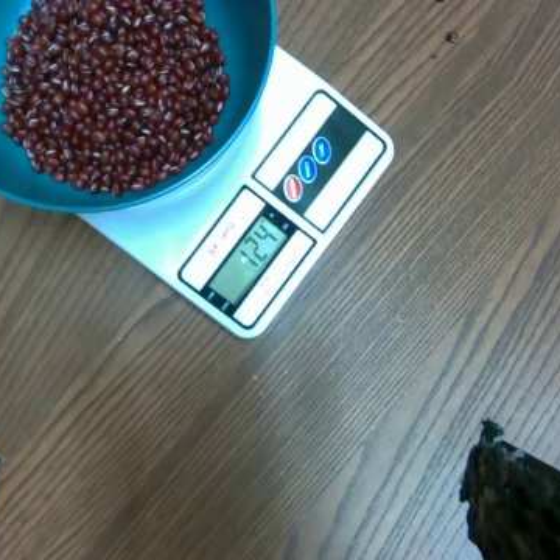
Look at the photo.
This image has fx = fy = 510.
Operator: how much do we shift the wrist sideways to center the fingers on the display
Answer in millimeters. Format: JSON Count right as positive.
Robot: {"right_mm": 12}
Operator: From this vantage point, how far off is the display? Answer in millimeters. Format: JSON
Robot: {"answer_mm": 300}
